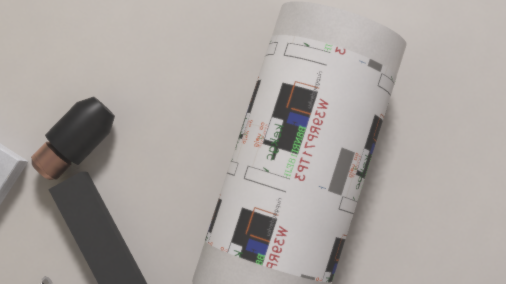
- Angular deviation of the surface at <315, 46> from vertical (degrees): 72
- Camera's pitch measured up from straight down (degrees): 4
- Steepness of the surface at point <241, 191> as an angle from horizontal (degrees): 43
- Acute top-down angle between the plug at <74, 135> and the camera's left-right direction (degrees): 46
